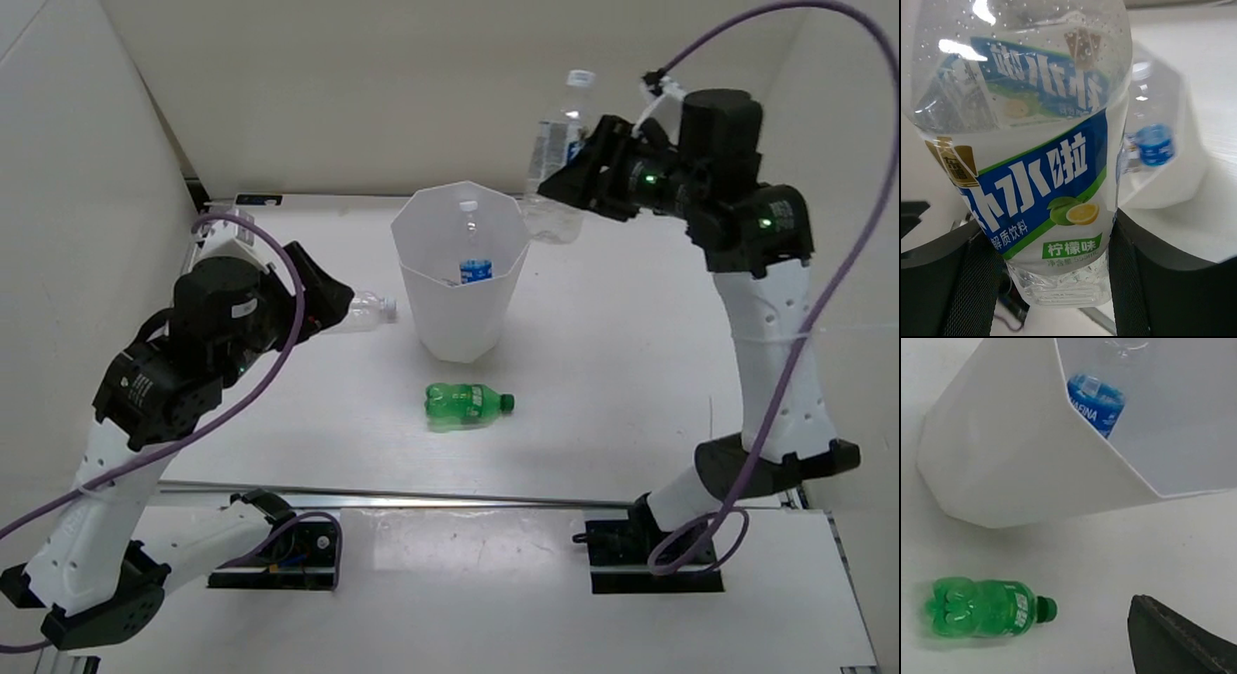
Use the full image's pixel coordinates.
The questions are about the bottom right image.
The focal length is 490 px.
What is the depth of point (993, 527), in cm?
56.4
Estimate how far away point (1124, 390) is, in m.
0.473
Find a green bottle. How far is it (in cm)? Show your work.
Position in the image: (987, 608)
Edge pixels: (991, 580), (991, 637)
Span in the image = 637 − 580 = 57 px
Actual span ≈ 5.9 cm
Depth = focal length × actual span / span in the image = 490 × 5.9 / 57 = 50.7 cm
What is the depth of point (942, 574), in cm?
53.8
